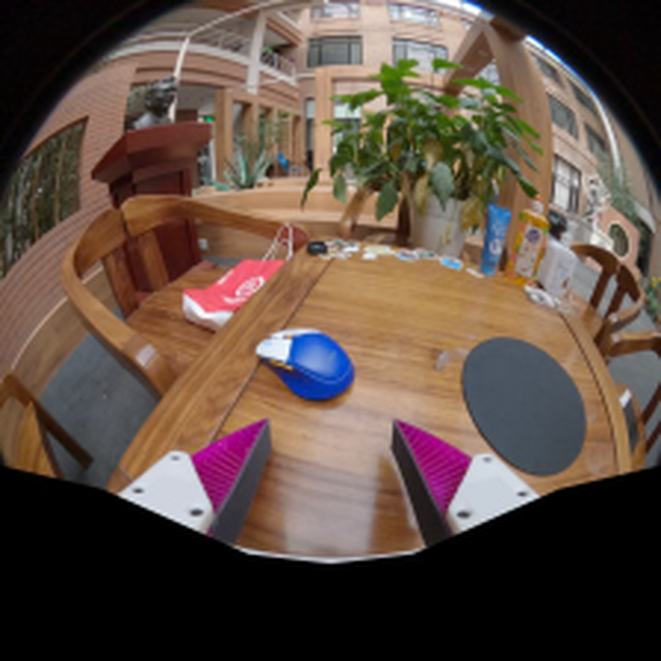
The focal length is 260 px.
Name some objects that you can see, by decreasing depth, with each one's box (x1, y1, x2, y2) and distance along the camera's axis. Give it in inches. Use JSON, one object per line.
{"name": "white plant pot", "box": [410, 195, 469, 257], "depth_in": 33.8}
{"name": "red and white bag", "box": [183, 224, 292, 330], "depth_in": 22.5}
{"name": "wooden chair", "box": [62, 195, 280, 395], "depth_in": 21.5}
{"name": "blue tube", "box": [481, 204, 511, 274], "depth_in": 16.6}
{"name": "orange bottle", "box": [505, 195, 549, 286], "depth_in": 15.4}
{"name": "blue computer mouse", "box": [257, 328, 354, 401], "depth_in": 9.2}
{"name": "black round mouse pad", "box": [463, 336, 587, 475], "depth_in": 8.9}

